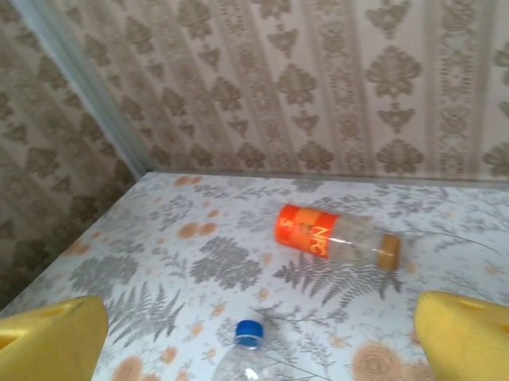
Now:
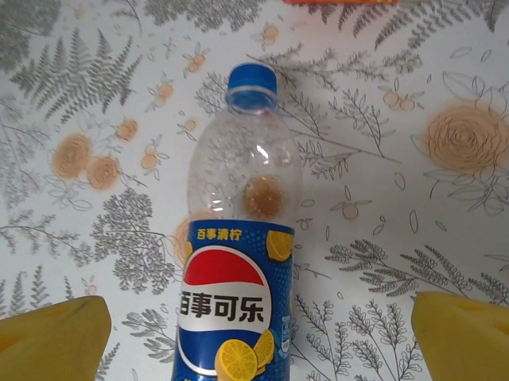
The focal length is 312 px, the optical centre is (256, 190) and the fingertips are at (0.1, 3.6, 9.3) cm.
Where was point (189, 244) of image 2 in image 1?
out of view
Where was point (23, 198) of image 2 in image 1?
out of view
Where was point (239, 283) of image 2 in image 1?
out of view
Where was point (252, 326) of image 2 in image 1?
out of view
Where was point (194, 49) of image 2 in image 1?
[217, 301]
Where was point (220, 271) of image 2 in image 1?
out of view
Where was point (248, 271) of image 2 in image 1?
out of view
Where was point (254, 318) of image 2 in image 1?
out of view
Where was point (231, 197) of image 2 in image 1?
out of view
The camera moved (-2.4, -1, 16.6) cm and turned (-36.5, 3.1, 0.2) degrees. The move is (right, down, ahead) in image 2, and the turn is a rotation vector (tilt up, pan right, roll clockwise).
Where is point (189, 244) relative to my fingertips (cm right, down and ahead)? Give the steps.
Same point in image 1: out of view, so can't triangulate
Estimated depth ~ 14.9 cm
Right of the camera = (x - centre x) * depth / focal length = (189 - 256) * 14.9 / 312 = -3.2 cm
Down from the camera = (y - centre y) * depth / focal length = (244 - 190) * 14.9 / 312 = 2.6 cm
Offset = (right, down, depth) - fingertips = (-3.2, 2.6, 14.9) - (0.1, 3.6, 9.3) = (-3.3, -1.0, 5.6) cm
Between the fingers? no
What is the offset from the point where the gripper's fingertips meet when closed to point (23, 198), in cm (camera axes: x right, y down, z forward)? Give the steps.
Same point in image 1: out of view, so can't triangulate
Estimated depth ~ 26.6 cm
Right of the camera ~ -20.2 cm
Down from the camera ~ 0.7 cm
Offset = (right, down, depth) - fingertips = (-20.2, 0.7, 26.6) - (0.1, 3.6, 9.3) = (-20.3, -2.9, 17.3) cm
Between the fingers? no
